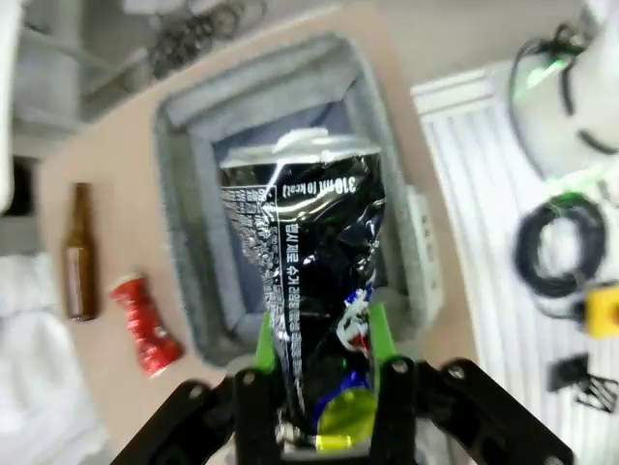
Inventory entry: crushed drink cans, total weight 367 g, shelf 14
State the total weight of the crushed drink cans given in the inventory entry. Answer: The crushed drink cans have a total weight of 367 g.
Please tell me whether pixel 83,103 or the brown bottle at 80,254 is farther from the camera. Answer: pixel 83,103
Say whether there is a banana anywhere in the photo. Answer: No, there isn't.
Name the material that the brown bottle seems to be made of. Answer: Glass
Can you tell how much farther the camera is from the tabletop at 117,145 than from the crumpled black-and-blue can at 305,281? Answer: 32.2 cm
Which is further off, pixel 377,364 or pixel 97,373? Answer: pixel 97,373
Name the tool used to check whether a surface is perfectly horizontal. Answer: A spirit level
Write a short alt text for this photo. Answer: A gripper holds a crumpled black drink container above a grey bin on a tan table.
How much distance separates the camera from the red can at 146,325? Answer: 38.9 cm
